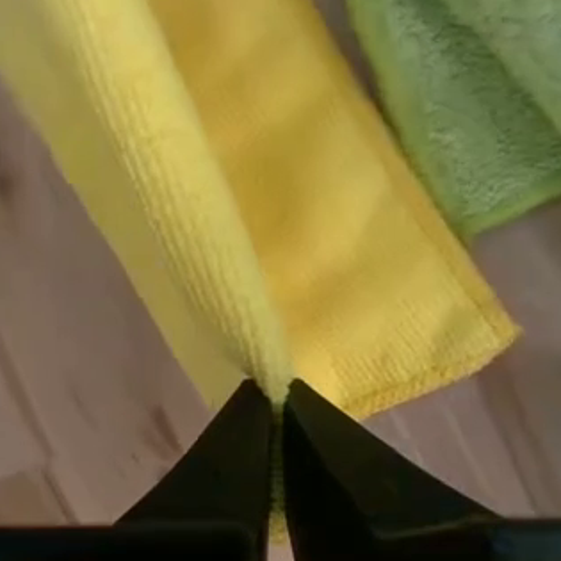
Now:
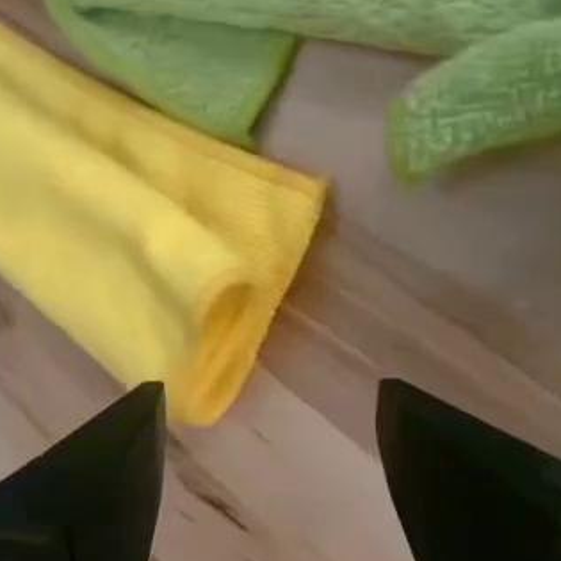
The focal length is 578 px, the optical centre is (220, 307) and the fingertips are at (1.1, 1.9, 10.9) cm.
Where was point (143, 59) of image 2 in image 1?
[416, 61]
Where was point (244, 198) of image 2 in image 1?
[433, 297]
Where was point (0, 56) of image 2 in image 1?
out of view
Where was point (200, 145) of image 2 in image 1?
[423, 214]
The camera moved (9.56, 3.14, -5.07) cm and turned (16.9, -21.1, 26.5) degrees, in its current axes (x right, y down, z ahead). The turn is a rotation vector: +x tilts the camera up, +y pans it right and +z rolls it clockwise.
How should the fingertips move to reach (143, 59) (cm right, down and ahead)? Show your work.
Match in image 1: (416, 61)
Lens distortion: small
Without the rotation = (416, 61) rotated by (-16.9, 21.1, -26.5) degrees = (542, 103)
Shift in x = 542 - 143 = 399 px
Pixels from centre = 542 - 220 = 322 px
Depth = (focal length × move right - pixels from centre × move ahead) / shift = (578 × 9.56 - 322 × (-5.07)) / 399 = (5525.68 - (-1632.54)) / 399 = 7158.22 / 399 = 17.9 cm
Right of the camera = (x - centre x) × depth / focal length = (143 - 220) × 17.9 / 578 = -2.4 cm
Down from the camera = (y - centre y) × depth / focal length = (59 - 307) × 17.9 / 578 = -7.7 cm
Offset = (right, down, depth) - fingertips = (-2.4, -7.7, 17.9) - (1.1, 1.9, 10.9) = (-3.5, -9.6, 7.0) cm
Between the fingers? no
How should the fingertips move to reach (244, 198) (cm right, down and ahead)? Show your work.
Match in image 1: (433, 297)
Lens distortion: small
Without the rotation = (433, 297) rotated by (-16.9, 21.1, -26.5) degrees = (733, 307)
Shift in x = 733 - 244 = 489 px
Pixels from centre = 733 - 220 = 513 px
Depth = (focal length × move right - pixels from centre × move ahead) / shift = (578 × 9.56 - 513 × (-5.07)) / 489 = (5525.68 - (-2600.91)) / 489 = 8126.59 / 489 = 16.6 cm
Right of the camera = (x - centre x) × depth / focal length = (244 - 220) × 16.6 / 578 = 0.7 cm
Down from the camera = (y - centre y) × depth / focal length = (198 - 307) × 16.6 / 578 = -3.1 cm
Offset = (right, down, depth) - fingertips = (0.7, -3.1, 16.6) - (1.1, 1.9, 10.9) = (-0.4, -5.0, 5.7) cm
Between the fingers? no
